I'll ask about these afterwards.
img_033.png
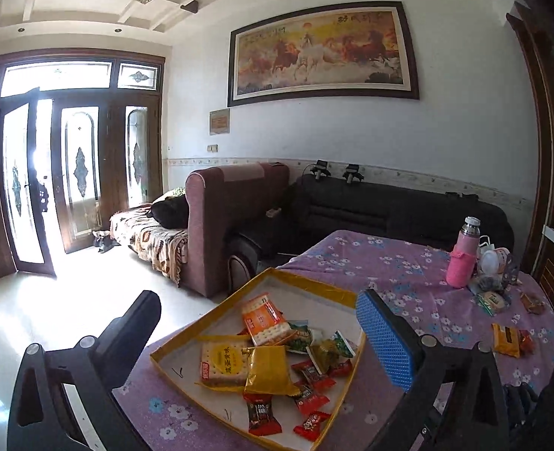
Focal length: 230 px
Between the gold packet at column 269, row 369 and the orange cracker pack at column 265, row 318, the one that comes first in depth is the gold packet.
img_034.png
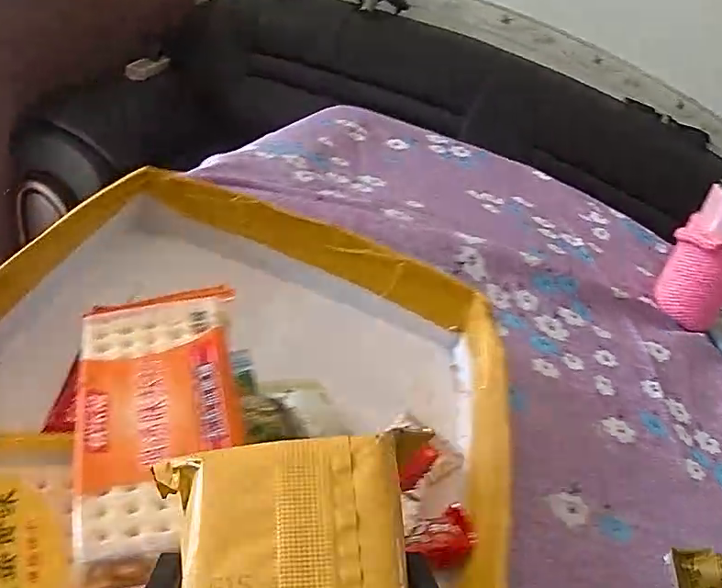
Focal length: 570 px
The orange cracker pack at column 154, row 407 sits 17.2 cm from the camera.
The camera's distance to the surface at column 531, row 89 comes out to 147.6 cm.
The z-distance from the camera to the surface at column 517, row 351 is 37.0 cm.
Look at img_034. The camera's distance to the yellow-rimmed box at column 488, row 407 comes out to 25.9 cm.
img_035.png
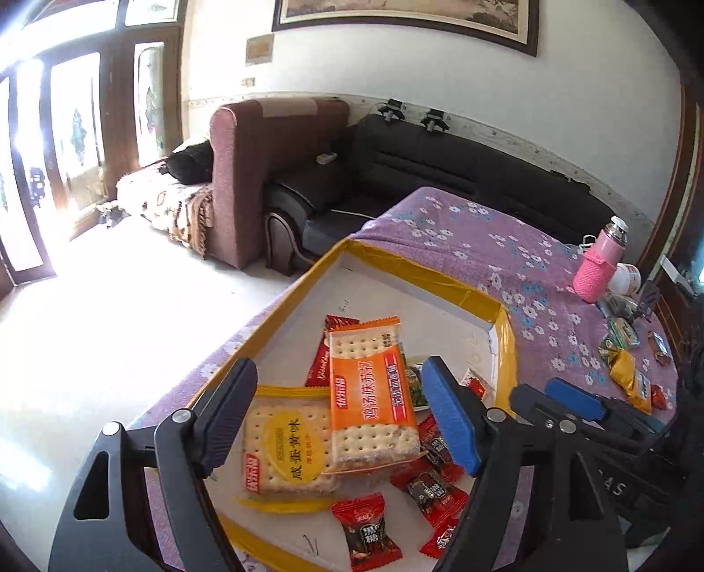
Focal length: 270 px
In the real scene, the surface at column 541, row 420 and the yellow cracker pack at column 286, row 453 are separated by 16.1 cm, point to point.
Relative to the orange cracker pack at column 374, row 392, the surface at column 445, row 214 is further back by 38.3 cm.
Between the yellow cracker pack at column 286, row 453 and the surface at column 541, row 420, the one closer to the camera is the surface at column 541, row 420.
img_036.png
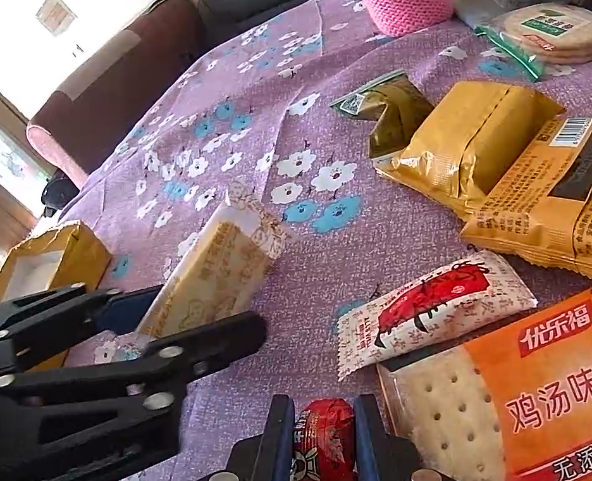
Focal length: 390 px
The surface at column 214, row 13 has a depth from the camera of 141.4 cm.
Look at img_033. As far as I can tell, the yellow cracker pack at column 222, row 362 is 26.4 cm from the camera.
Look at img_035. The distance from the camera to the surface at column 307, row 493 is 14.4 cm.
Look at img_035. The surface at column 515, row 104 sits 107.0 cm from the camera.
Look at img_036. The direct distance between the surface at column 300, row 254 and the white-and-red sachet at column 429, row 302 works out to 8.1 cm.
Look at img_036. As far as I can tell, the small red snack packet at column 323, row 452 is 9.5 cm from the camera.
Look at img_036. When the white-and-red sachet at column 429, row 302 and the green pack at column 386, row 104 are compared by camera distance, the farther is the green pack.
